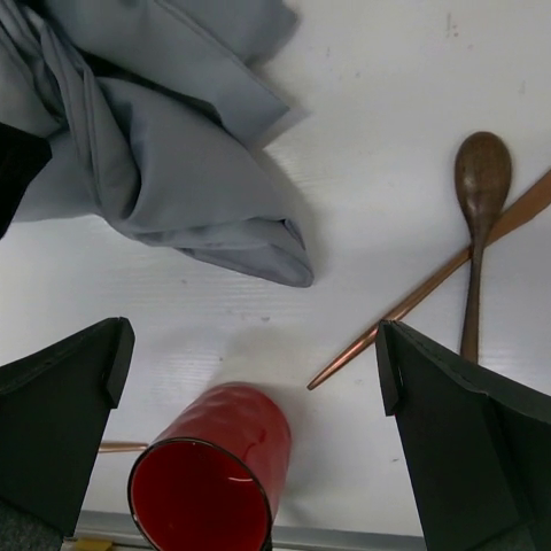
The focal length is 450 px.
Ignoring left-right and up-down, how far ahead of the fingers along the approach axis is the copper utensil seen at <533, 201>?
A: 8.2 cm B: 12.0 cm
B
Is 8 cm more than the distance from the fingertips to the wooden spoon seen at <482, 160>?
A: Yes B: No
B
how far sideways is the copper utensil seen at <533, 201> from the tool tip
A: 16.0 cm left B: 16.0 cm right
B
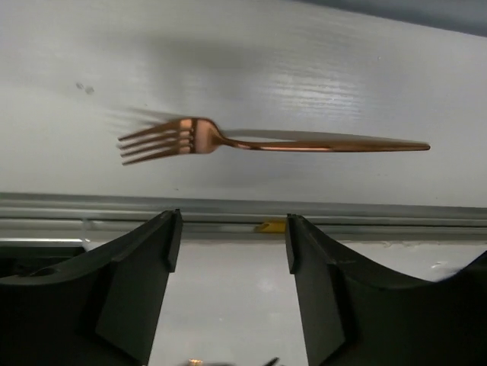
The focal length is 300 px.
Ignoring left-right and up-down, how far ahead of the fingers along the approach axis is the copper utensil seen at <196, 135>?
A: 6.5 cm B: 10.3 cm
A
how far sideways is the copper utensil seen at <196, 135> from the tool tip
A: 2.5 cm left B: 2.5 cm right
A
